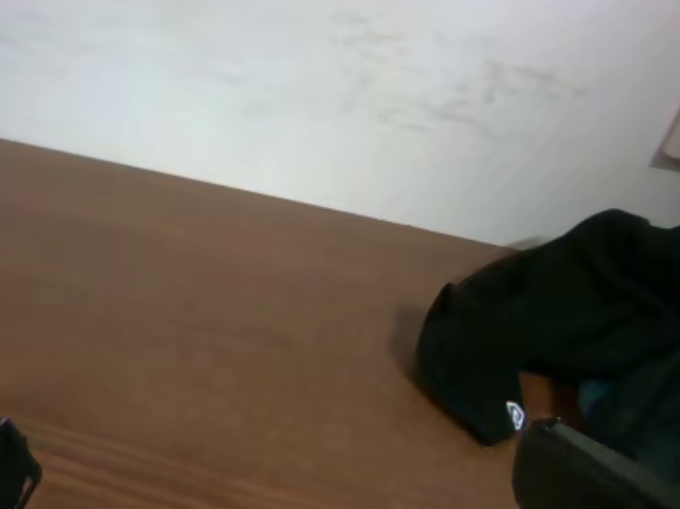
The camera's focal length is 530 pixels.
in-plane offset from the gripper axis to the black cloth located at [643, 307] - right by 27.4 centimeters; down by 12.8 centimeters
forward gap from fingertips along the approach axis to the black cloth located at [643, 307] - 26.7 centimeters
